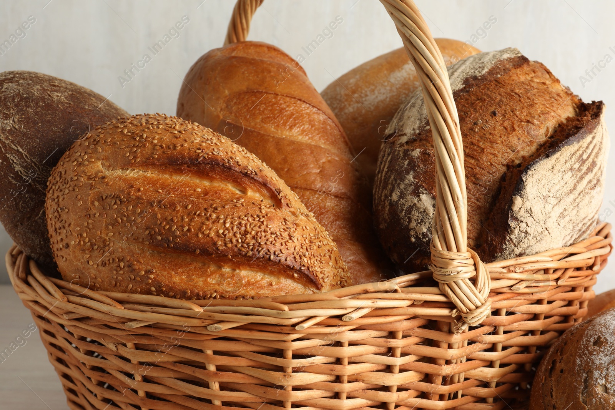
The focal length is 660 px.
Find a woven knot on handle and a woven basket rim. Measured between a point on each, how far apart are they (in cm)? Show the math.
Woven knot on handle: pixel (462, 286), depth ≈ 43.7 cm
Woven basket rim: pixel (328, 304), depth ≈ 42.5 cm
Gap in the image plane ≈ 9.0 cm
Depth gap = 43.7 - 42.5 = 1.2 cm
Distance = sqrt(gap in the image plane^2 + depth gap^2) = sqrt(9.0^2 + 1.2^2) = 9.1 cm
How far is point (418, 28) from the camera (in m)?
0.43
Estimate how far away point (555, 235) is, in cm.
51.8
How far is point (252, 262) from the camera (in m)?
0.47
